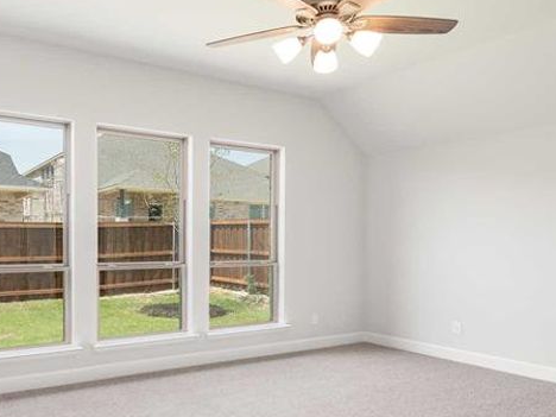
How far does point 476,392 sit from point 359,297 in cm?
219

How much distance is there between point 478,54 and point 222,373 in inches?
135

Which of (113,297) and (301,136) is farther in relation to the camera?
(301,136)

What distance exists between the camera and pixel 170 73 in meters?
5.05

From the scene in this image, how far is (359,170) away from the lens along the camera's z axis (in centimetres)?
668

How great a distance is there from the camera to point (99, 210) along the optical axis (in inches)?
181

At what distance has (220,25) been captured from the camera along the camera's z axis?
4.11 m

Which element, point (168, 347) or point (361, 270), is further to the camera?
point (361, 270)

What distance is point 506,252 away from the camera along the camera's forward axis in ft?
18.0

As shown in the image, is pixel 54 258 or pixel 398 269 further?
pixel 398 269

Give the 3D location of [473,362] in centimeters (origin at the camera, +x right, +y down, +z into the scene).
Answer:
(187, 153, 559)

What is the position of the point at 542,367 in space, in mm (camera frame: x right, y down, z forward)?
(2289, 1427, 5124)

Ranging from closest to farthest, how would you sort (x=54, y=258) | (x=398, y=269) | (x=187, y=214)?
(x=54, y=258)
(x=187, y=214)
(x=398, y=269)

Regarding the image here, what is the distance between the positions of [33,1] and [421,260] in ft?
14.8

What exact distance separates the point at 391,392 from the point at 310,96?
324cm

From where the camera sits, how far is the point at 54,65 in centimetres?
432

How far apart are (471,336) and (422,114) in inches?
88.5

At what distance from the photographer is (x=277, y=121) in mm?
5888

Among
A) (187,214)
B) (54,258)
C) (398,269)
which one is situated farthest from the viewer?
(398,269)

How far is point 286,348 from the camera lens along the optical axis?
18.9ft

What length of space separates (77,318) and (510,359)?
3.97 m

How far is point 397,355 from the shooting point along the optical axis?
19.1ft

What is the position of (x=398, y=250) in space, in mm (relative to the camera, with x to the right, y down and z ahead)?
(1297, 484, 6328)
